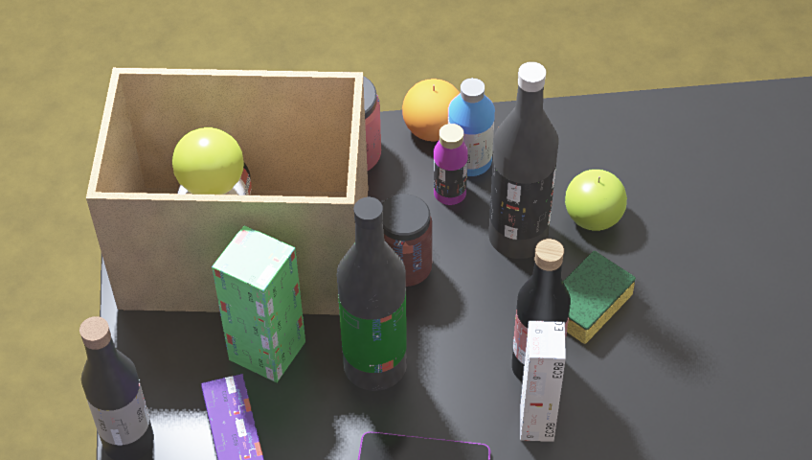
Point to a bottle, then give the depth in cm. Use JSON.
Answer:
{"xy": [523, 171], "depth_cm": 177.1}

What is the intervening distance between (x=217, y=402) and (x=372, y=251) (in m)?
0.283

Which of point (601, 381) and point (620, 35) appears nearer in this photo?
point (601, 381)

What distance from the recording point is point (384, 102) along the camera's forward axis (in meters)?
2.998

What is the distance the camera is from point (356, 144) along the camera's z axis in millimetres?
1736

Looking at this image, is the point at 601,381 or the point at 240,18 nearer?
the point at 601,381

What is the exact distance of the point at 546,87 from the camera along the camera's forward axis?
9.903 feet

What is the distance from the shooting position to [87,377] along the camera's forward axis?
1.621 meters

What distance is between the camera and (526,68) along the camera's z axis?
1.696 m

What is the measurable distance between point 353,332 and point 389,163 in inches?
14.39

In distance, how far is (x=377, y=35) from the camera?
3.110 meters

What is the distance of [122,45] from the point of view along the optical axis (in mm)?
3099

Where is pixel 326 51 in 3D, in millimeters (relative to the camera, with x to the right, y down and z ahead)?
(-163, -364, 3084)

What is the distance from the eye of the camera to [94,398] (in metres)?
1.630

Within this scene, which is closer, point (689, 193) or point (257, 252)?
point (257, 252)

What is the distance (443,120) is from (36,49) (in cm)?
139.7

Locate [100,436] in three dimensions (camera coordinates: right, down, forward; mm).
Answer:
(-347, 234, 1714)

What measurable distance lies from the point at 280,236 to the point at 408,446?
0.282 metres
